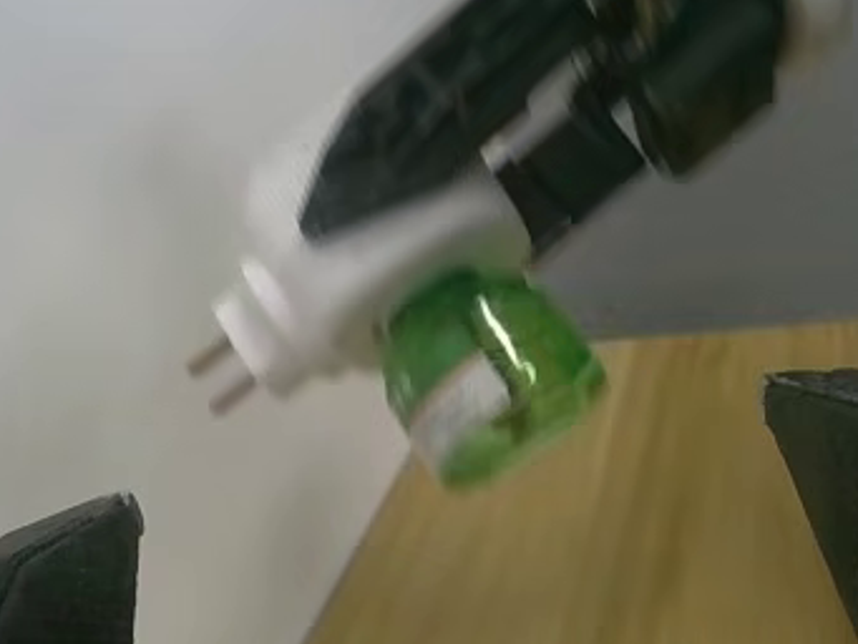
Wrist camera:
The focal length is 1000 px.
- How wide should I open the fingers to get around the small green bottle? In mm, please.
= 39
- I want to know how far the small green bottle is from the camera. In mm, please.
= 195
